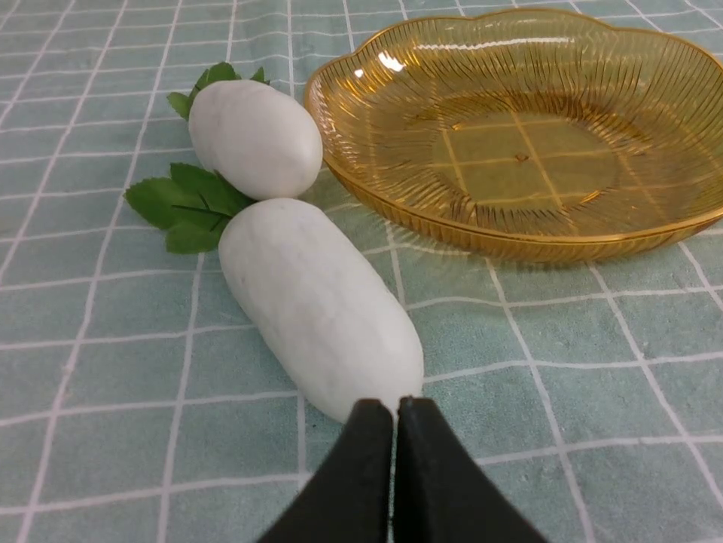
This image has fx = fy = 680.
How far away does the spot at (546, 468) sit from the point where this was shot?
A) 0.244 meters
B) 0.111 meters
A)
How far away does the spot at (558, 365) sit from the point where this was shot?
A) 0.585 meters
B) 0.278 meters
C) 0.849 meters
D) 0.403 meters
B)
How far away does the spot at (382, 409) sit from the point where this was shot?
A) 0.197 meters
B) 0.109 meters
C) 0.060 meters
B)
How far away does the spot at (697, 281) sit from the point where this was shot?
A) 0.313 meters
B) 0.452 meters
A)
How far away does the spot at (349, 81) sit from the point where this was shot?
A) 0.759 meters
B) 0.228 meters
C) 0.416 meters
C)
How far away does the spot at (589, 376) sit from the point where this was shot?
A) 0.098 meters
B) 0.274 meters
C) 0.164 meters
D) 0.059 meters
B)
